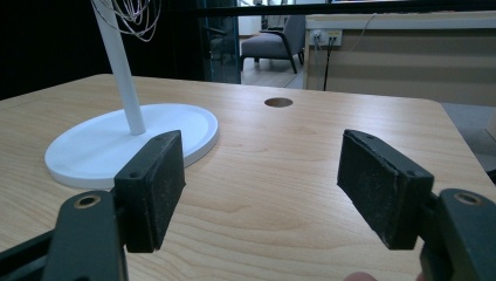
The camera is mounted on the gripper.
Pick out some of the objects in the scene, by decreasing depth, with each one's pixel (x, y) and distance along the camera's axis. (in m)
1. gray armchair: [284, 45]; 3.167 m
2. white power outlet: [323, 35]; 1.399 m
3. white metal stand: [90, 153]; 0.292 m

